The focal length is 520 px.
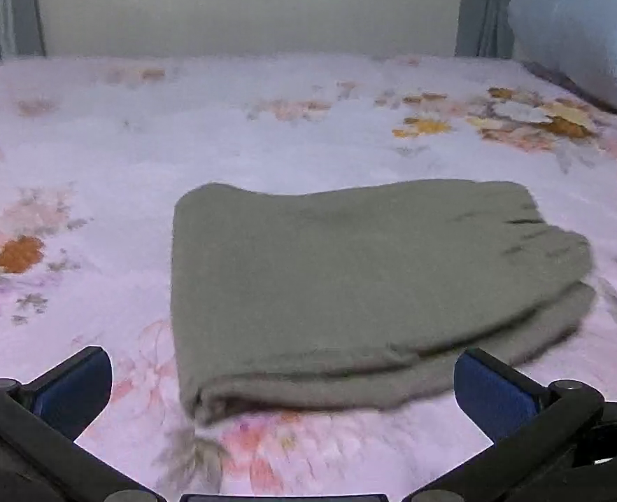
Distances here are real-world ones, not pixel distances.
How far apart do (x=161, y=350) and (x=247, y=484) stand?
0.400 feet

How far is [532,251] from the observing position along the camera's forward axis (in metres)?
0.369

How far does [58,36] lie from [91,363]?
5.827ft

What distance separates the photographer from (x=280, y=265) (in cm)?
37.3

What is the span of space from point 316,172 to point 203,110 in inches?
11.86

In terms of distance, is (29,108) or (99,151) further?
(29,108)

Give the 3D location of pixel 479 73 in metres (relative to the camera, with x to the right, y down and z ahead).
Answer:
(0.418, -0.426, 1.180)

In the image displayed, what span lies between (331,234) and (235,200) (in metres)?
0.103

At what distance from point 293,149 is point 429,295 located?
1.233 feet

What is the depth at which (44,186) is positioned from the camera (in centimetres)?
56.0

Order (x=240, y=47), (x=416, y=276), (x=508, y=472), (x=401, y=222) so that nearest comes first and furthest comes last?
(x=508, y=472) → (x=416, y=276) → (x=401, y=222) → (x=240, y=47)

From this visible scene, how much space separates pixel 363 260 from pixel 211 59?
95.4cm

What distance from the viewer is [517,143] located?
2.343 feet

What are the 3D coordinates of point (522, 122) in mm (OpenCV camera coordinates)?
(363, -213, 822)

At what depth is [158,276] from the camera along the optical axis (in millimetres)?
415

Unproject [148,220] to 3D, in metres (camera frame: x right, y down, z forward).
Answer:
(-0.155, -0.029, 0.496)

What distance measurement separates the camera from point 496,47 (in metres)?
1.708

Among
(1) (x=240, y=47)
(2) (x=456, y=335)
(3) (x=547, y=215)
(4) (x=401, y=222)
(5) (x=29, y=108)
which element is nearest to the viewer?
(2) (x=456, y=335)

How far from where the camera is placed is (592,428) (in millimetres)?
85

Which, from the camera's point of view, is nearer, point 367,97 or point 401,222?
point 401,222

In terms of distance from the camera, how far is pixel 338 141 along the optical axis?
0.696 metres

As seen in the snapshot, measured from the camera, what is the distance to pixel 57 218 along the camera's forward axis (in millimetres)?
496

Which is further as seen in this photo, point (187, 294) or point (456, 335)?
point (187, 294)
